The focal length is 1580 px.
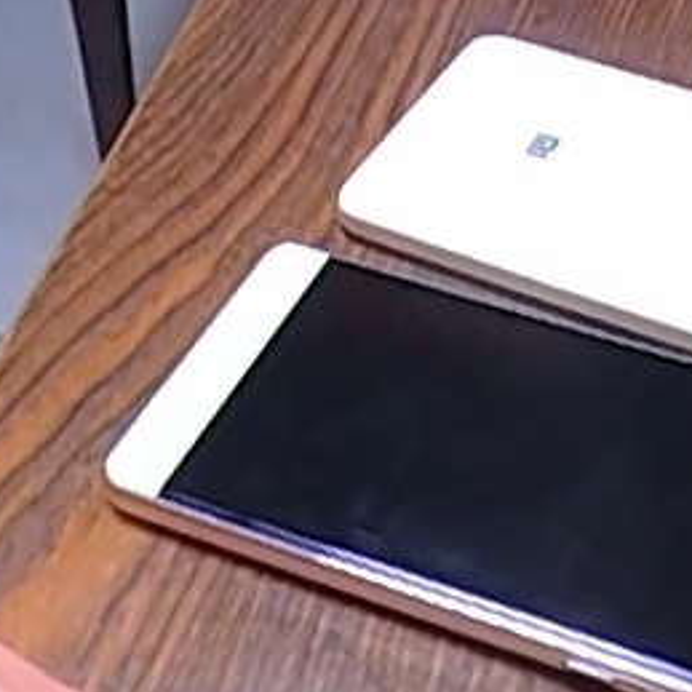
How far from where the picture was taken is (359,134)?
359 mm

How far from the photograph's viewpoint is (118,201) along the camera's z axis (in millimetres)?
346

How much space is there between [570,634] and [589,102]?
0.537 ft

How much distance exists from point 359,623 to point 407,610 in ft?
0.03

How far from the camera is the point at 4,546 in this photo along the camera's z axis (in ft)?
0.91

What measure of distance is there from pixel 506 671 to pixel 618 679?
0.75 inches

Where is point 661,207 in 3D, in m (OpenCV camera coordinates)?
(0.077, -0.034, 0.383)

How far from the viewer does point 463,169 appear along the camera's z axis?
0.41 meters

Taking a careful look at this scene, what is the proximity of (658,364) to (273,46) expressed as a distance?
0.470 feet

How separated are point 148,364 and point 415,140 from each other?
0.12 meters

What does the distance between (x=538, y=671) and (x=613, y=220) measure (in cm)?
16.5

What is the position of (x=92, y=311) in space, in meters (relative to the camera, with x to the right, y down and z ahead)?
(-0.051, -0.007, 0.321)

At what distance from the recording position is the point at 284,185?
348 millimetres

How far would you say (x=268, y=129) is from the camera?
362 mm

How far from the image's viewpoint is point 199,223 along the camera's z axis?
1.117 feet

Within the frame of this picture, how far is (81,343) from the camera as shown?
1.034 feet

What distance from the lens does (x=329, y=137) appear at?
14.13 inches

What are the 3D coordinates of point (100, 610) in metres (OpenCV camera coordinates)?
(-0.041, 0.045, 0.269)
